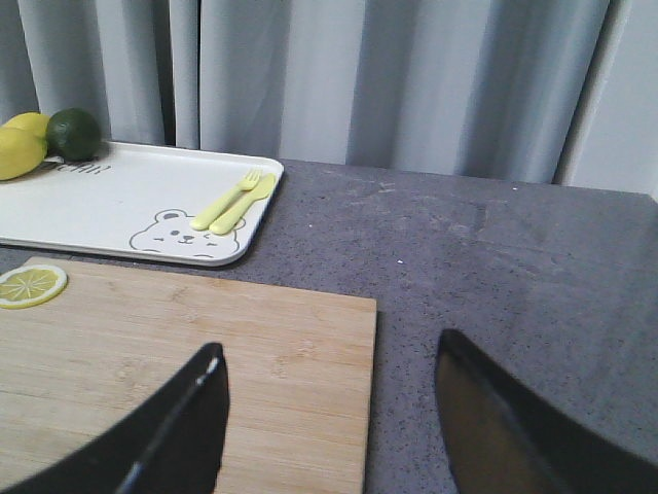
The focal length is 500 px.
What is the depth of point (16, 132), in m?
0.63
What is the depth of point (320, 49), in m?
0.71
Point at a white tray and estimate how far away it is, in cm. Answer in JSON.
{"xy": [129, 203], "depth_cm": 60.7}
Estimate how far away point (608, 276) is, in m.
0.54
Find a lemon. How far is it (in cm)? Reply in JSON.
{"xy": [24, 149], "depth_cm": 62.3}
